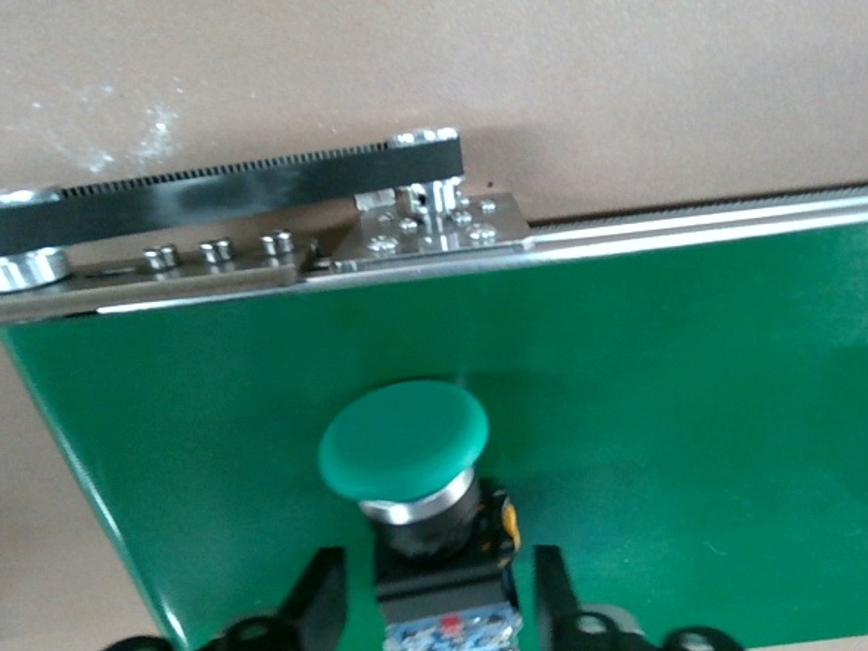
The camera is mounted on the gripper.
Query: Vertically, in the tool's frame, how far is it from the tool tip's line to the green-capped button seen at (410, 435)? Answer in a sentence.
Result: Jog 4.7 cm up.
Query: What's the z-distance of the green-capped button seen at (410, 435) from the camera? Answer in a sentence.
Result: It's 13.4 cm away.
